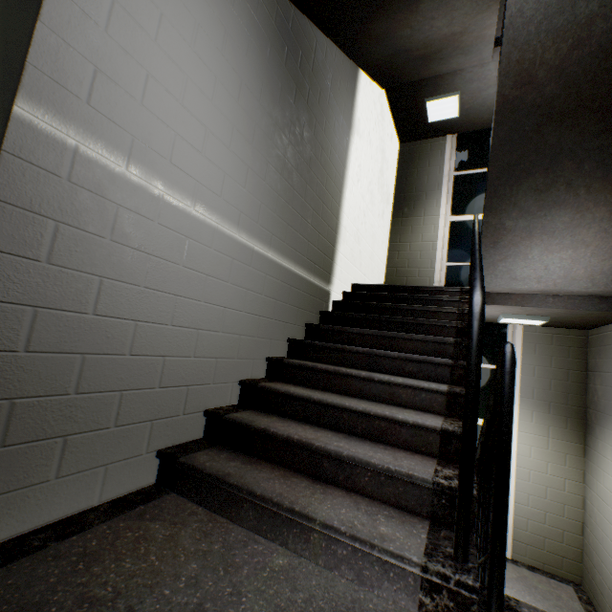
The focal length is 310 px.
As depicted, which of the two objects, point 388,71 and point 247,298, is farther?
point 388,71

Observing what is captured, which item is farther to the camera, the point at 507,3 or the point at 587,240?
the point at 587,240

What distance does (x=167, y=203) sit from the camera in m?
1.60

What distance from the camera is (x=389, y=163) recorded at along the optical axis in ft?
18.6

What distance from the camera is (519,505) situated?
4418mm

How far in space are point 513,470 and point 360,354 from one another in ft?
12.7

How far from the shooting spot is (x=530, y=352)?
467 centimetres

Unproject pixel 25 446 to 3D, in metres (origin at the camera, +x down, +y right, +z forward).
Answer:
(0.52, -1.04, 1.13)

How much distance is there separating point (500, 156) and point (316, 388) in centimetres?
229

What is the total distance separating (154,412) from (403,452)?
132 cm

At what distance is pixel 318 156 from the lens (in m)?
3.09

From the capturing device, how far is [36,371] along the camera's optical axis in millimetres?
1148

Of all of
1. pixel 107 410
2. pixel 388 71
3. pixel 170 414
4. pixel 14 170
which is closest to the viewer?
pixel 14 170

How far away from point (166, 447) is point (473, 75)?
6.03 metres

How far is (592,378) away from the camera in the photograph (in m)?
4.15

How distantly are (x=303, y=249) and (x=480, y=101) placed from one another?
447cm

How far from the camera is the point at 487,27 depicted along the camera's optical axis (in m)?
3.23

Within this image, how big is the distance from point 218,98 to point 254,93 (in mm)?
417

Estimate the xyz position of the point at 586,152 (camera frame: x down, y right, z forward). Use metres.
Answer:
(-1.10, 2.00, 2.19)

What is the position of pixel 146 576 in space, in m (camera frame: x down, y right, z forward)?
(0.91, -0.54, 1.03)

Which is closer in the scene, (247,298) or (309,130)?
(247,298)

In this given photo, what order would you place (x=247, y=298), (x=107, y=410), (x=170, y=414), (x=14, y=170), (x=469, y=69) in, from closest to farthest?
(x=14, y=170), (x=107, y=410), (x=170, y=414), (x=247, y=298), (x=469, y=69)

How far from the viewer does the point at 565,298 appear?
10.9 ft
